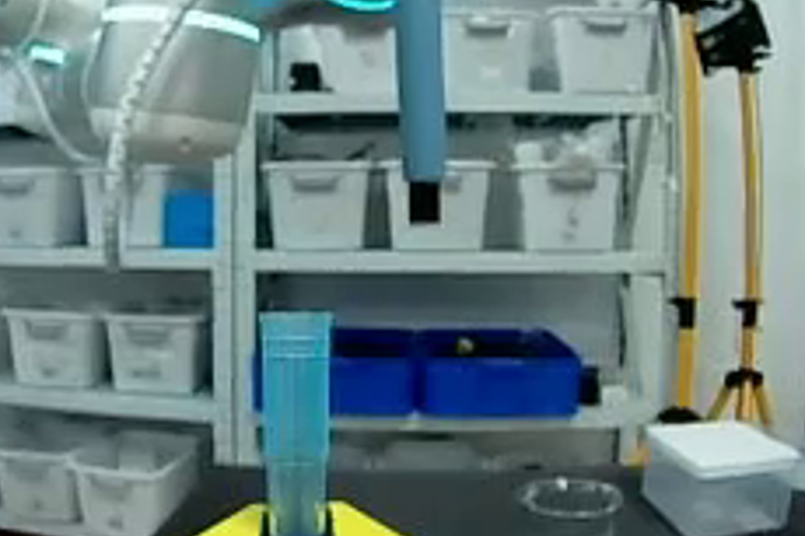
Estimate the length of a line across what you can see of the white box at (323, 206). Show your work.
Actual span: about 24.8 cm
Edges: (271, 206), (365, 206)
Span in pixels = 365 - 271 = 94 px
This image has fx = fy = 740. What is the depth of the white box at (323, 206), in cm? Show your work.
Distance = focal length * actual span / span in pixels = 740 * 24.8 / 94 = 195.2 cm
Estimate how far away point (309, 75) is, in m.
2.159
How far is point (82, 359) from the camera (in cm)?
206.1
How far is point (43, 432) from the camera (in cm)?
231.1
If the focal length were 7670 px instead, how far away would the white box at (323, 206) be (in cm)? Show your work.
Distance = focal length * actual span / span in pixels = 7670 * 24.8 / 94 = 2023.6 cm
